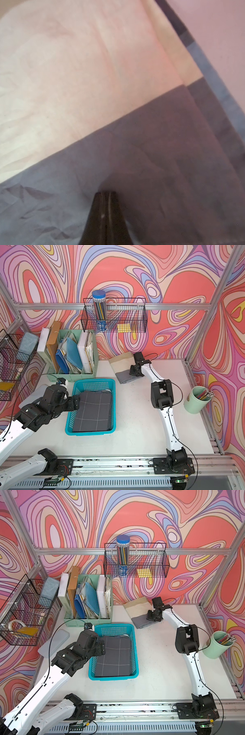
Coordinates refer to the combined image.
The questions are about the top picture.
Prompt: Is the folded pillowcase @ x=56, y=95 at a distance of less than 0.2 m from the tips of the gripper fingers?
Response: Yes.

